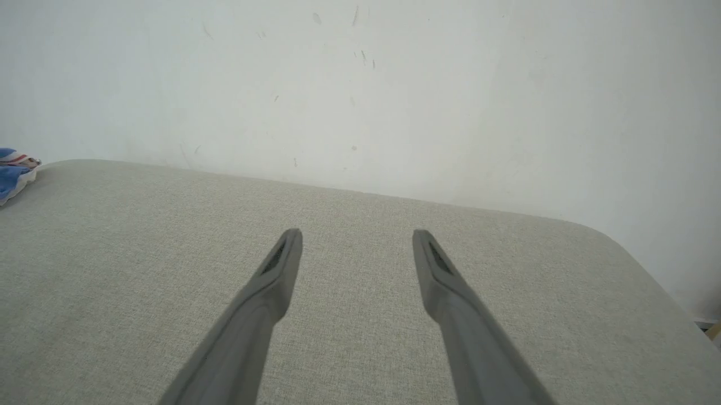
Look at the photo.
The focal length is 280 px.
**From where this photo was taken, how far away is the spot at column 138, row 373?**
approximately 205 mm

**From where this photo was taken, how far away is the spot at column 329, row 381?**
approximately 212 mm

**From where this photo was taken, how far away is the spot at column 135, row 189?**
approximately 434 mm

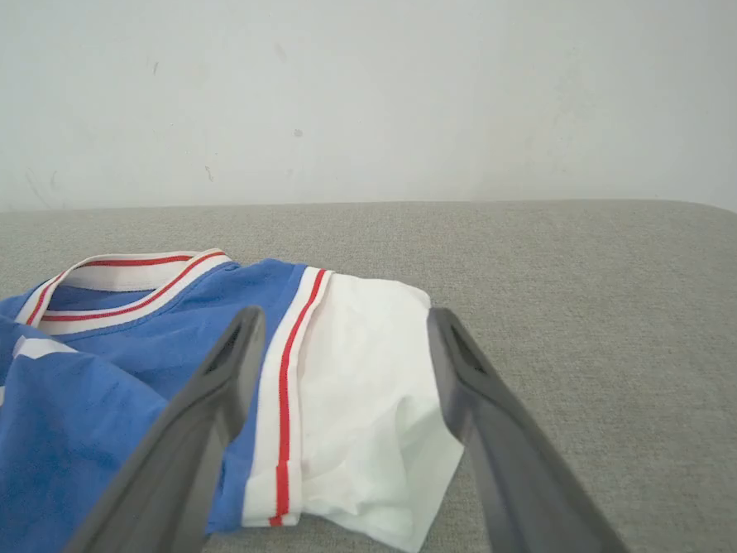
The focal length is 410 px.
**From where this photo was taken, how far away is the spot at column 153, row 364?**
approximately 210 mm

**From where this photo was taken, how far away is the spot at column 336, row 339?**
approximately 222 mm

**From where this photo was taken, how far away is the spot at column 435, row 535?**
approximately 159 mm

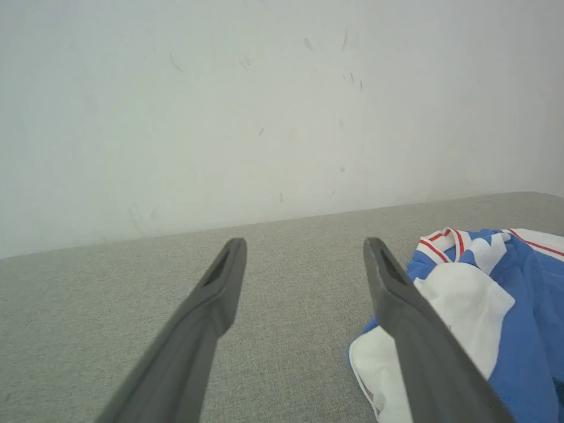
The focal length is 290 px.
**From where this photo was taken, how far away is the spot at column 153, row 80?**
approximately 452 mm

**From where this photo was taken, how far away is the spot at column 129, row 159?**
approximately 499 mm

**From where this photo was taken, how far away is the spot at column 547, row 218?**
approximately 423 mm

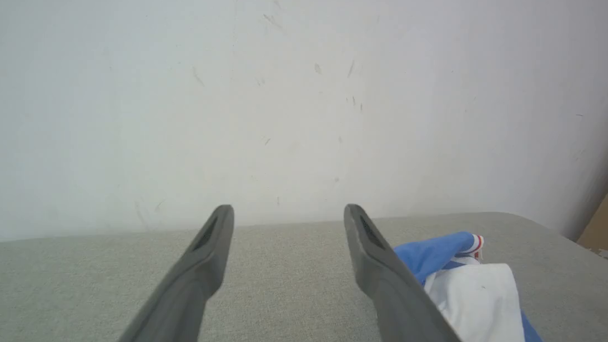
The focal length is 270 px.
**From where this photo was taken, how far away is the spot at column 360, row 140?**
approximately 574 mm

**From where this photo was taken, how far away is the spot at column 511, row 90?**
approximately 628 mm

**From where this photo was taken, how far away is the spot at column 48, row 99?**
approximately 402 mm

